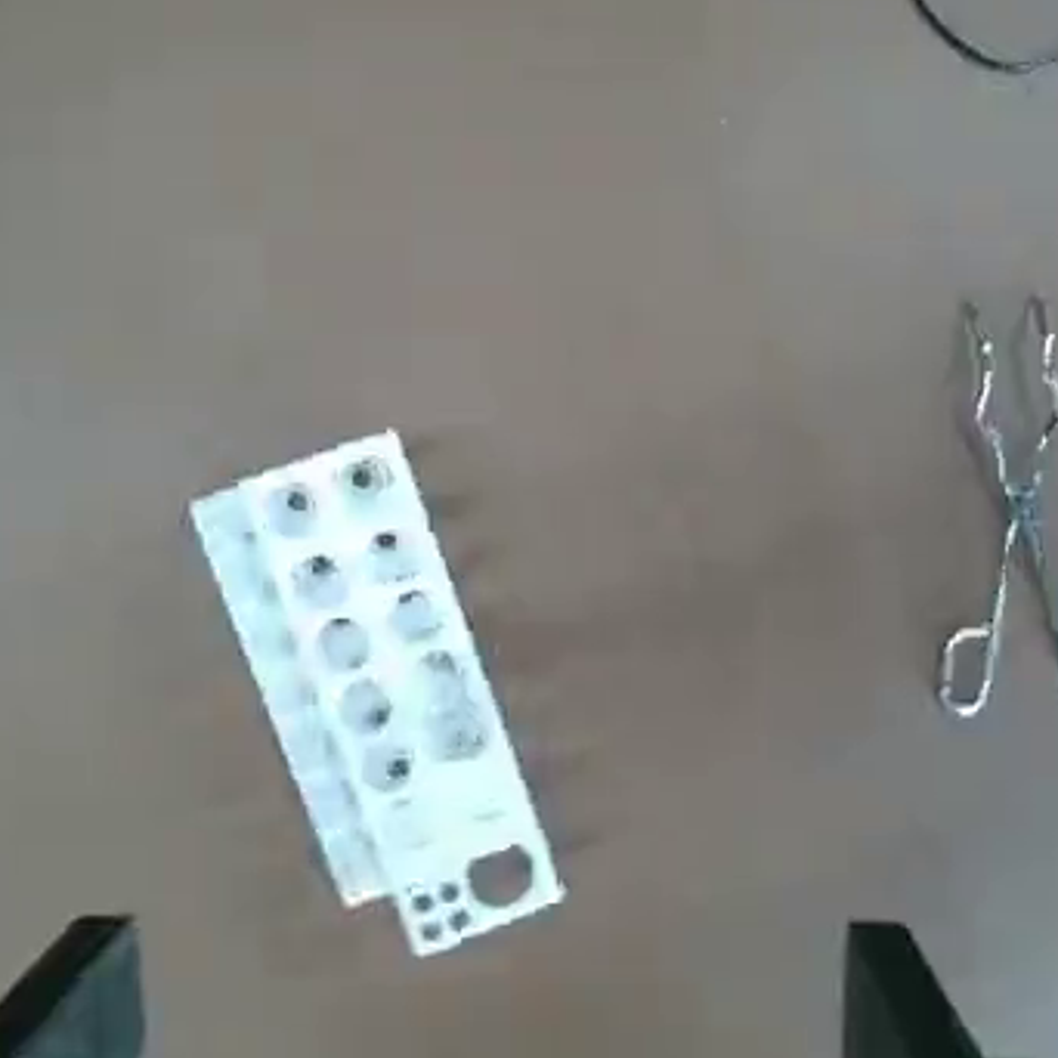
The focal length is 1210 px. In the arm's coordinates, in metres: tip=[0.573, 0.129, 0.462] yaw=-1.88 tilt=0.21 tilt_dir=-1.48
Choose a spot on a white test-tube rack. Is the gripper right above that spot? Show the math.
White test-tube rack: pixel (375, 713)
Going straight down, the gripper lands at: (394, 628)
Gap right in the image ≈ -0.007 m
Gap up in the image ≈ -0.036 m
Image right, in the arm's axes = (cos(yaw), sin(yaw)) = (cos(-1.88), sin(-1.88)) = (-0.304, -0.953)
Image up, in the arm's axes = (-sin(yaw), cos(yaw)) = (0.953, -0.304)
Move = gap right · image right + gap up · image up = -0.007 · (-0.304, -0.953) + (-0.036) · (0.953, -0.304) = (-0.032, 0.018) m
New position = tip + move = (0.573, 0.129) + (-0.032, 0.018) = (0.541, 0.147) m
Length of the move = √((-0.032)² + 0.018²) = 0.037 m
Lined up (within 0.02 m)? 0.037 ≥ 0.02, so no
